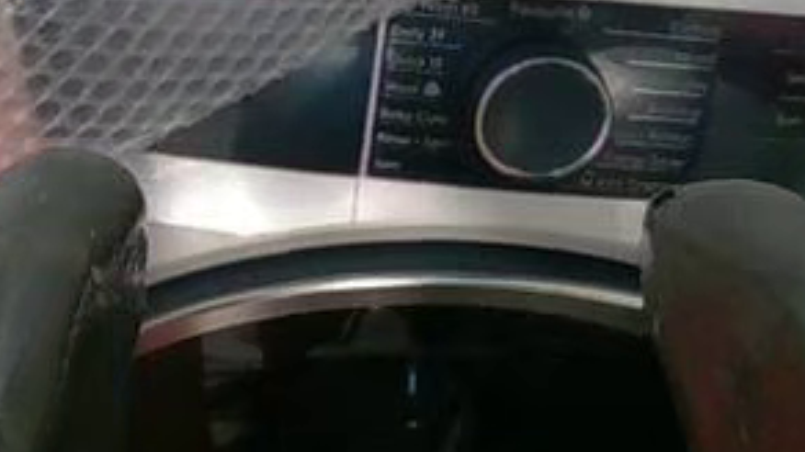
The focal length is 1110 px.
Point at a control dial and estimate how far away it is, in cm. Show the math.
Position in the image: (544, 117)
Opposite edges: (475, 119), (610, 119)
Size in the image = 610 - 475 = 135 px
Actual size ≈ 4.9 cm
Distance = focal length · actual size / size in the image = 1110 · 4.9 / 135 = 40.3 cm
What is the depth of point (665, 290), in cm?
10.0
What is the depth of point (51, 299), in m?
0.07
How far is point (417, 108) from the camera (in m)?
0.41
